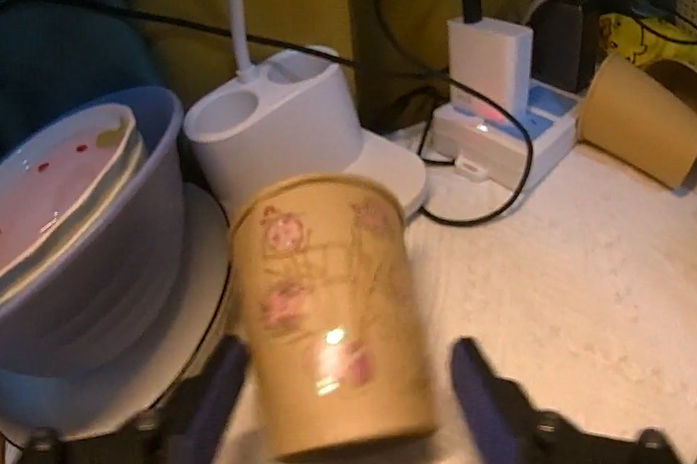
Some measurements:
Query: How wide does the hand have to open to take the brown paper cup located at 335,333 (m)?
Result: About 0.052 meters
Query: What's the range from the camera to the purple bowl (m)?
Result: About 0.111 meters
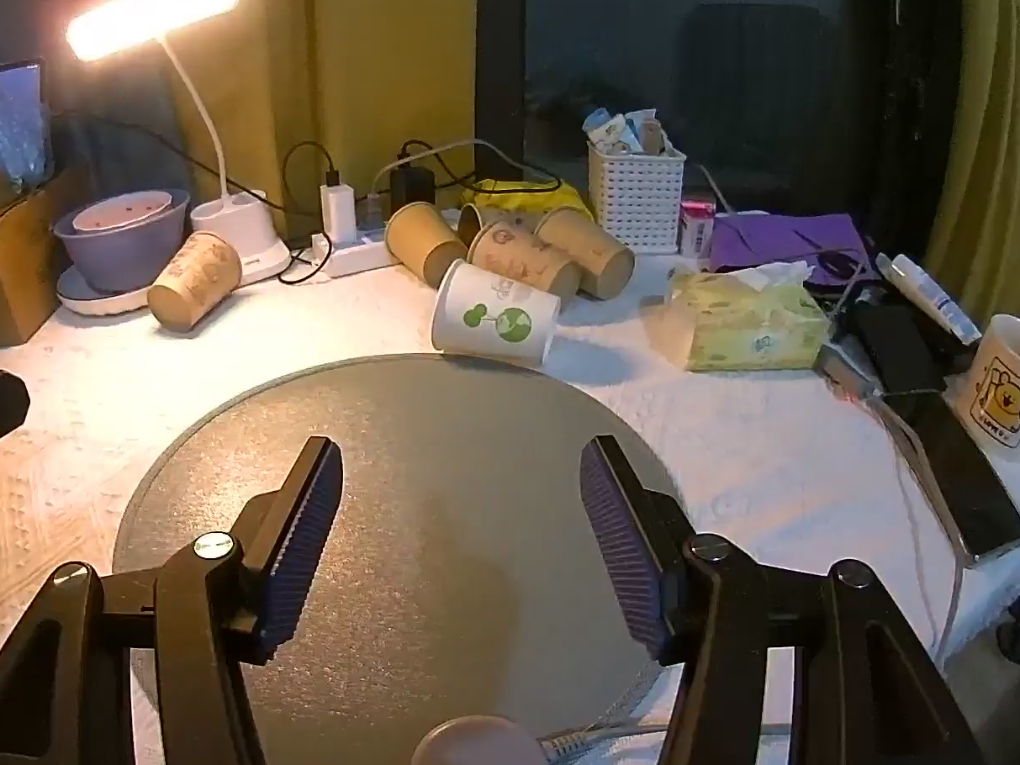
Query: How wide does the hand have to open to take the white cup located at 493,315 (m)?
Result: About 0.058 meters
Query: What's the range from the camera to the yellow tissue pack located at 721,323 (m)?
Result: About 0.343 meters
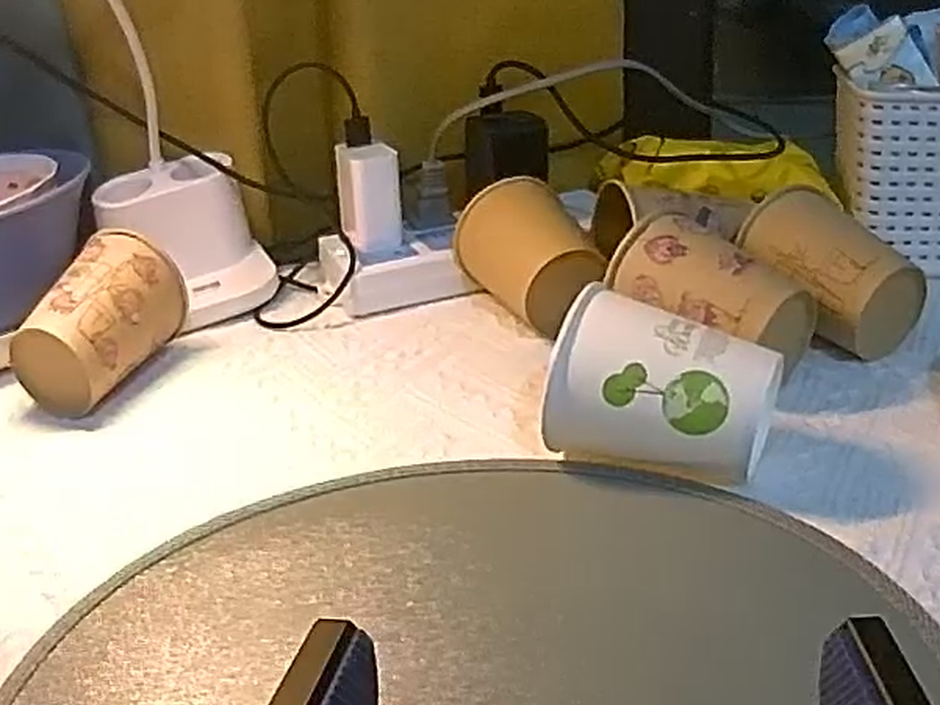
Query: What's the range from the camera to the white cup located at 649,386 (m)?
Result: About 0.360 meters
